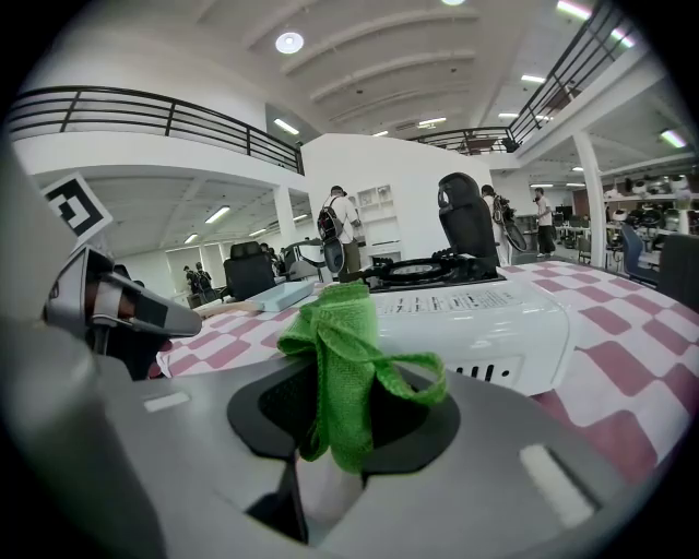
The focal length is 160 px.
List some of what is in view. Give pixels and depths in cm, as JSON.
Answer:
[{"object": "stove", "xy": [469, 310], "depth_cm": 10.4}, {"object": "cloth", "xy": [341, 355], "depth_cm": 7.6}]

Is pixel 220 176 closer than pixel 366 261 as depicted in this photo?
Yes

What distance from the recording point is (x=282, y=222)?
10.214 feet

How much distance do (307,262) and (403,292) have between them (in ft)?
8.021

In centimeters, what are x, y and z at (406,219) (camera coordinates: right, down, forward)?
(111.1, -101.7, 295.8)

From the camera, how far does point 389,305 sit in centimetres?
14.9

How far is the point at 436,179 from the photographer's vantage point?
8.538 feet

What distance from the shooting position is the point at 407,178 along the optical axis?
2.779 m

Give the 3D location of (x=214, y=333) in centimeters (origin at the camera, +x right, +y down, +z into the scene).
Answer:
(-33.9, 15.3, 33.4)

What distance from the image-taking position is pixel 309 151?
11.171 ft

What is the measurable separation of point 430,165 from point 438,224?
3.751 ft

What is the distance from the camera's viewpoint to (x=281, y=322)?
13.98 inches

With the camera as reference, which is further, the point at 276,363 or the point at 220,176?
the point at 220,176

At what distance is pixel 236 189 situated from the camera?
2.808m

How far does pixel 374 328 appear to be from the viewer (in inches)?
3.37

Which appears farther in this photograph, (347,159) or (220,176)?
(347,159)

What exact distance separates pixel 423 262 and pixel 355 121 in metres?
7.014

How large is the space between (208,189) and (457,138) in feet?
19.837
